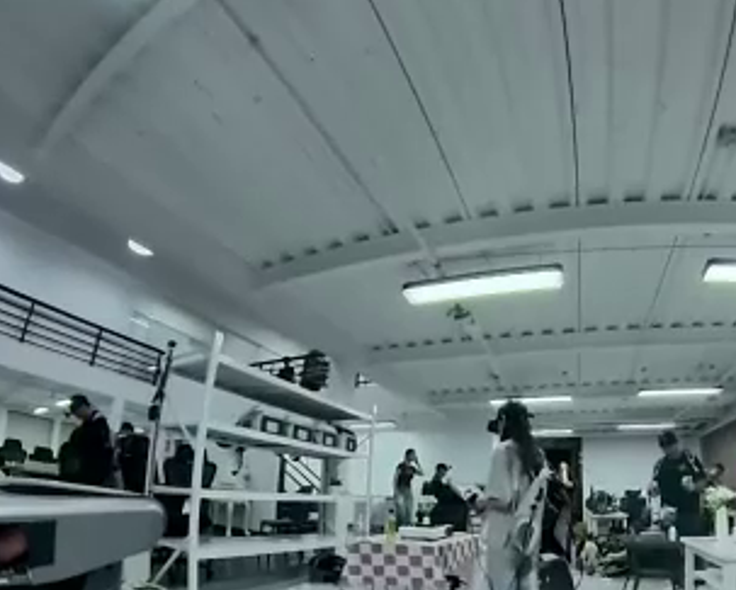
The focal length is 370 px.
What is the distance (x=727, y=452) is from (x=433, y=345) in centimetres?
478.9

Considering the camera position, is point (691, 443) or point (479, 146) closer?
point (479, 146)

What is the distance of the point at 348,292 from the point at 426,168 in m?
1.663

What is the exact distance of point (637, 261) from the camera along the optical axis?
2.589 metres

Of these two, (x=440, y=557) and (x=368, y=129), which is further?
(x=368, y=129)

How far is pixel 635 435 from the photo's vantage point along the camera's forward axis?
4.218 metres

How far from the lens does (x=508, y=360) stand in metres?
4.528

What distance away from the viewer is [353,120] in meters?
2.161

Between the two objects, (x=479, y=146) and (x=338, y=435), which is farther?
(x=338, y=435)

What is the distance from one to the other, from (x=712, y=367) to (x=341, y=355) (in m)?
4.931

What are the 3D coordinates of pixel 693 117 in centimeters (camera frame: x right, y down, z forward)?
(160.8, -112.7, 154.5)

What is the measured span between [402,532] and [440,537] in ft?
0.894

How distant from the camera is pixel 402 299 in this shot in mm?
3758

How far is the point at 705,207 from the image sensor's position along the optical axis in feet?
6.091

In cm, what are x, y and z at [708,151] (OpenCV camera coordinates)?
(184.1, -102.6, 164.4)

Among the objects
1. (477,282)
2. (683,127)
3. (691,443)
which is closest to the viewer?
(683,127)

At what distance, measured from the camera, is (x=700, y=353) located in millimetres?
3440

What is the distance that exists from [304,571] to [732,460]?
6.173 metres

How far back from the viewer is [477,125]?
2.037m

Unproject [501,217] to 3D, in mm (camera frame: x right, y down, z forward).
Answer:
(893, -578, 2548)

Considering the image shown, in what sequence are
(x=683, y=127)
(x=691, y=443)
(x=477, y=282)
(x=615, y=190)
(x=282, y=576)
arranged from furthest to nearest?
(x=691, y=443) > (x=282, y=576) > (x=477, y=282) > (x=615, y=190) > (x=683, y=127)

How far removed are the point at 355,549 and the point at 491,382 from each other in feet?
12.184

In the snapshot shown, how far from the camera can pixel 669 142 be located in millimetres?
1715
